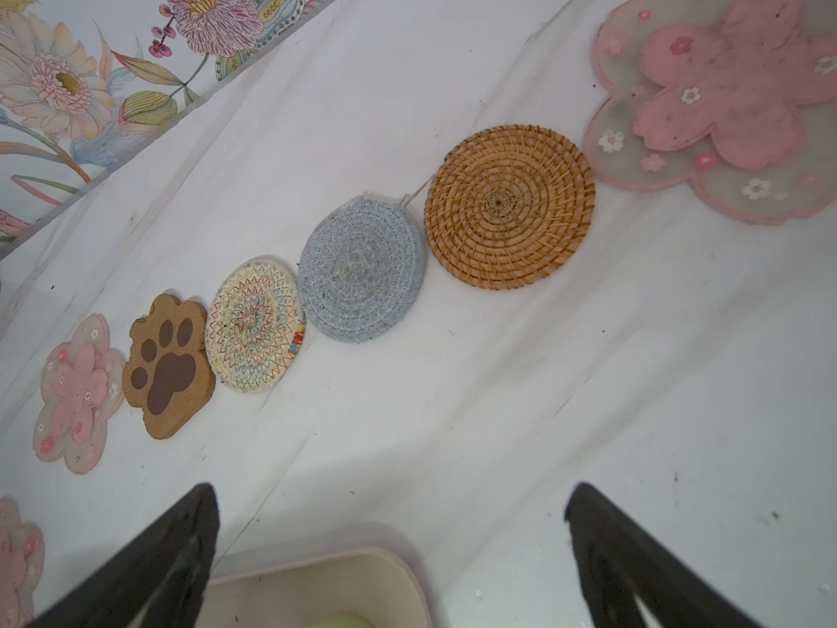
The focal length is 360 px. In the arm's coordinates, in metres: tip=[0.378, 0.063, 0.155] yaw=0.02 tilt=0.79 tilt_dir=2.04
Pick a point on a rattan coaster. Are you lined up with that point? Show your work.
Rattan coaster: pixel (510, 197)
Where the gripper would land, going straight down: (477, 438)
Gap right in the image ≈ 0.031 m
Gap up in the image ≈ 0.142 m
Image right, in the arm's axes = (cos(yaw), sin(yaw)) = (cos(0.02), sin(0.02)) = (1.000, 0.020)
Image up, in the arm's axes = (-sin(yaw), cos(yaw)) = (-0.020, 1.000)
Move = gap right × image right + gap up × image up = 0.031 × (1.000, 0.020) + 0.142 × (-0.020, 1.000) = (0.028, 0.143) m
Goal = tip + move = (0.378, 0.063) + (0.028, 0.143) = (0.406, 0.206) m
Length of the move = √(0.028² + 0.143²) = 0.146 m
Lined up (within 0.02 m)? 0.146 ≥ 0.02, so no
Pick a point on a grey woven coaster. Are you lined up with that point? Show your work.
Grey woven coaster: pixel (361, 261)
Where the gripper would land, going straight down: (477, 438)
Gap right in the image ≈ -0.079 m
Gap up in the image ≈ 0.116 m
Image right, in the arm's axes = (cos(yaw), sin(yaw)) = (cos(0.02), sin(0.02)) = (1.000, 0.020)
Image up, in the arm's axes = (-sin(yaw), cos(yaw)) = (-0.020, 1.000)
Move = gap right × image right + gap up × image up = -0.079 × (1.000, 0.020) + 0.116 × (-0.020, 1.000) = (-0.081, 0.114) m
Goal = tip + move = (0.378, 0.063) + (-0.081, 0.114) = (0.297, 0.177) m
Length of the move = √((-0.081)² + 0.114²) = 0.140 m
Lined up (within 0.02 m)? 0.140 ≥ 0.02, so no
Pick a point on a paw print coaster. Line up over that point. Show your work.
Paw print coaster: pixel (166, 372)
Where the gripper would land, going straight down: (477, 438)
Gap right in the image ≈ -0.282 m
Gap up in the image ≈ 0.042 m
Image right, in the arm's axes = (cos(yaw), sin(yaw)) = (cos(0.02), sin(0.02)) = (1.000, 0.020)
Image up, in the arm's axes = (-sin(yaw), cos(yaw)) = (-0.020, 1.000)
Move = gap right × image right + gap up × image up = -0.282 × (1.000, 0.020) + 0.042 × (-0.020, 1.000) = (-0.283, 0.036) m
Goal = tip + move = (0.378, 0.063) + (-0.283, 0.036) = (0.095, 0.099) m
Length of the move = √((-0.283)² + 0.036²) = 0.285 m
Lined up already (within 0.02 m)? 0.285 ≥ 0.02, so no
